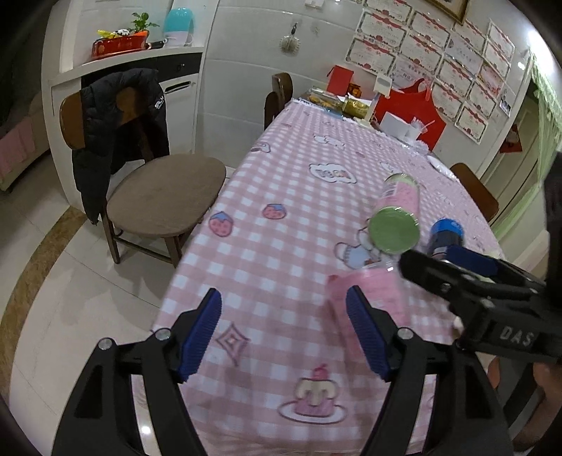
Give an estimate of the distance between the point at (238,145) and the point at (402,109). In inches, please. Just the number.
42.0
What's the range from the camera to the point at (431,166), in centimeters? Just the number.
68.5
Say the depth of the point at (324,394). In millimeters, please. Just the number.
132
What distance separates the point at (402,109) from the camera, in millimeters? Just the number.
854
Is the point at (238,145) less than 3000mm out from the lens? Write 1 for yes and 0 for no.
1
